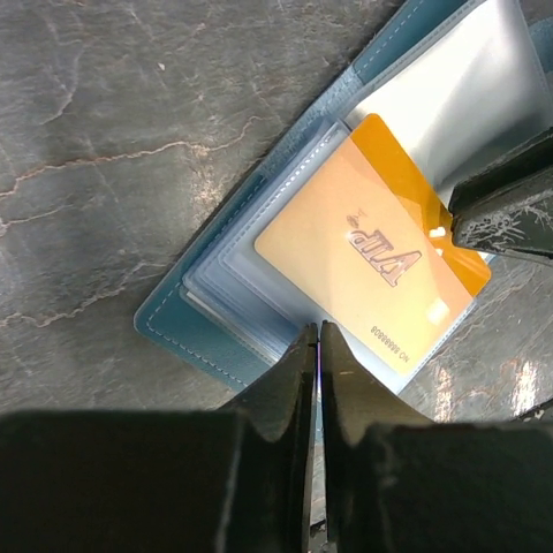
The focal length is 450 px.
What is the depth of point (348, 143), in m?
0.13
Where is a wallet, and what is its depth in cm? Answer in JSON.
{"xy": [452, 72], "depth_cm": 14.1}
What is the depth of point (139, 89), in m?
0.12
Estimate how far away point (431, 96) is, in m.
0.14
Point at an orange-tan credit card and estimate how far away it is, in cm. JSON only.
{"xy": [345, 241], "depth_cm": 14.2}
